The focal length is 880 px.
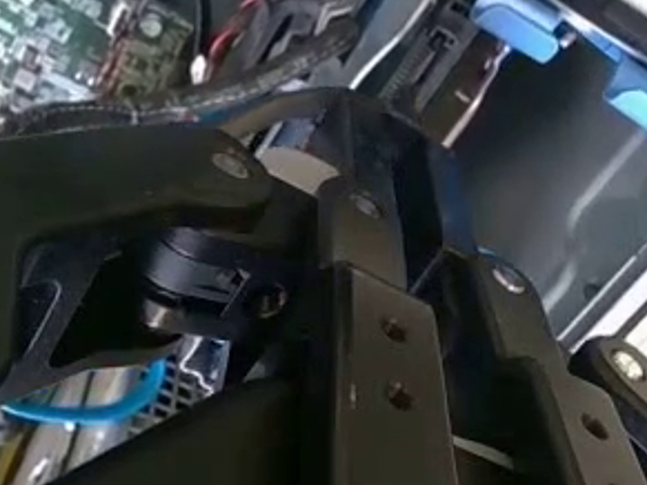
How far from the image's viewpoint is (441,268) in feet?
0.44

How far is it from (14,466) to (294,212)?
0.30 m

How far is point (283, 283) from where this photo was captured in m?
0.12

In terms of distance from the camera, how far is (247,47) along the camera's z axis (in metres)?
0.23

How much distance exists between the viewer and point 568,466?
8.8 centimetres

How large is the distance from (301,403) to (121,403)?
185 mm

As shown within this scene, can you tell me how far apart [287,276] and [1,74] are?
0.752ft

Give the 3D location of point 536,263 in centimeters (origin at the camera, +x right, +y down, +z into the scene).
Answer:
(5.4, 0.5, 22.1)

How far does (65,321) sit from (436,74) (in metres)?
0.10

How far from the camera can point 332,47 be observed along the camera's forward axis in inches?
7.37

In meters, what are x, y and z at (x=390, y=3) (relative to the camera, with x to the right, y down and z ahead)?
(0.014, -0.049, 0.177)

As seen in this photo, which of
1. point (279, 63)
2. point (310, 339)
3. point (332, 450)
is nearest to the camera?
point (332, 450)

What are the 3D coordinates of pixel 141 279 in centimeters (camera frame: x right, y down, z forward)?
(-2.2, 0.4, 10.9)

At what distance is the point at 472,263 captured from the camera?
0.429 ft

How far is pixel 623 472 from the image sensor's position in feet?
0.30

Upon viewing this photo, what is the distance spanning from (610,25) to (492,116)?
0.373ft

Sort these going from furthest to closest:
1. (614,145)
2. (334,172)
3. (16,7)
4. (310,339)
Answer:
(16,7) > (614,145) > (334,172) > (310,339)

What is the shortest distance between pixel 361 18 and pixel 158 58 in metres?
0.13

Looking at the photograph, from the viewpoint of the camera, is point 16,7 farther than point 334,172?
Yes

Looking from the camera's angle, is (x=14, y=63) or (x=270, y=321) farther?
(x=14, y=63)

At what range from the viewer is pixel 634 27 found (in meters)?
0.15

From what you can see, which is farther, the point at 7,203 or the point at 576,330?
the point at 576,330

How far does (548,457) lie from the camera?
0.09 metres
